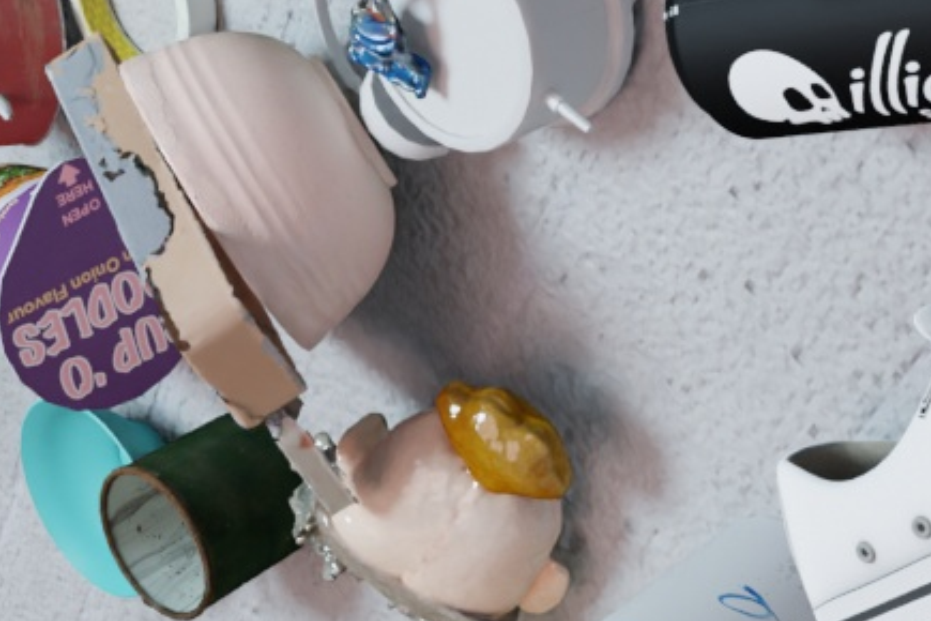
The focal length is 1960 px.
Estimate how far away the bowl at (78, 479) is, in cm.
110.4
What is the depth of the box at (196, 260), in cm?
87.5
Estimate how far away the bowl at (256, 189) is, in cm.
85.8
